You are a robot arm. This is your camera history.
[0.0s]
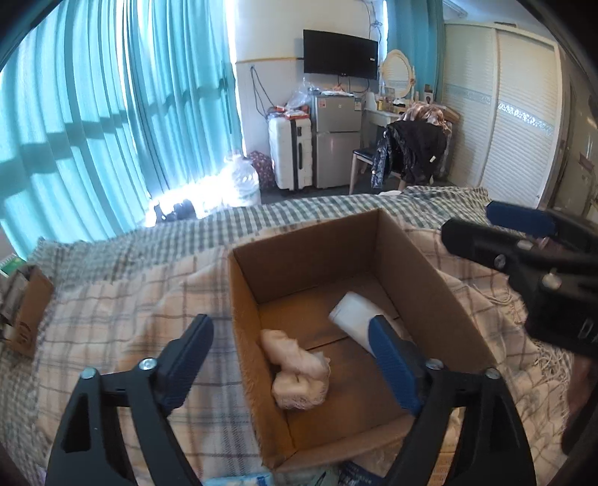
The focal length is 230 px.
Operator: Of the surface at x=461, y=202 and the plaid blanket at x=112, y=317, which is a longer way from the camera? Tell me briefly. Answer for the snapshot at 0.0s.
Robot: Farther: the surface at x=461, y=202
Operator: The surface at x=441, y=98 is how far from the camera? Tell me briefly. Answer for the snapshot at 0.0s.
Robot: I'd say 1729 millimeters.
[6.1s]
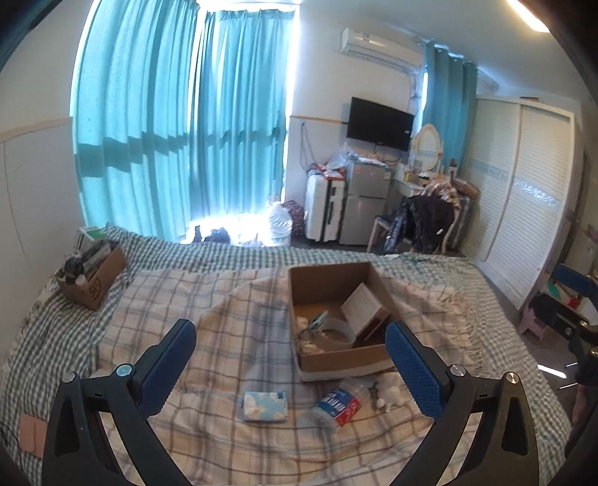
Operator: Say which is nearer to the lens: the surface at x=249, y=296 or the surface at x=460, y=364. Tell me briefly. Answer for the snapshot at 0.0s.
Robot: The surface at x=460, y=364 is closer.
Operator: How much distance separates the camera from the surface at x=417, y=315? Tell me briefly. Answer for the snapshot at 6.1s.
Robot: 456 millimeters, roughly.
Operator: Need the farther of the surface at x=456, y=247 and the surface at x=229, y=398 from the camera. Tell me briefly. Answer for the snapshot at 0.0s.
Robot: The surface at x=229, y=398 is more distant.
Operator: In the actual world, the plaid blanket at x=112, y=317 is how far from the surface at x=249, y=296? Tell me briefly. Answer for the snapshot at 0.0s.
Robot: About 245 millimeters, straight-line.
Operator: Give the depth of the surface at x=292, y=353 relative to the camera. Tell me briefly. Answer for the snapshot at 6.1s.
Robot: 425 millimeters or so.
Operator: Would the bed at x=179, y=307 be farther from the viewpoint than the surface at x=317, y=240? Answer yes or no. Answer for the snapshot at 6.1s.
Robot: No
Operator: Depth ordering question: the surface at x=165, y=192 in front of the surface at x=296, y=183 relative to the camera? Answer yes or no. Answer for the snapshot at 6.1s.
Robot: Yes
